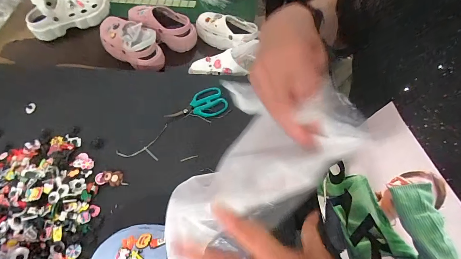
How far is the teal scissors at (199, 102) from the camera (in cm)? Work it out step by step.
Edges: (164, 117), (220, 89)
Real size parallel to the image plane ~ 15.6 cm
Size in pixels = sqrt((220 - 164)**2 + (117 - 89)**2) = 63 px
Focal length ~ 260 px
Distance from the camera = focal length * real size / size in pixels = 260 * 15.6 / 63 = 64.4 cm
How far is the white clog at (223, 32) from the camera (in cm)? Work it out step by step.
Edges: (195, 26), (258, 35)
Real size parallel to the image plane ~ 20.8 cm
Size in pixels = sqrt((258 - 195)**2 + (35 - 26)**2) = 64 px
Distance from the camera = focal length * real size / size in pixels = 260 * 20.8 / 64 = 84.5 cm
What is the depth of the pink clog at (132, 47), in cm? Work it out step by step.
Edges: (99, 26), (165, 61)
Real size parallel to the image plane ~ 23.6 cm
Size in pixels = sqrt((165 - 99)**2 + (61 - 26)**2) = 75 px
Distance from the camera = focal length * real size / size in pixels = 260 * 23.6 / 75 = 81.8 cm
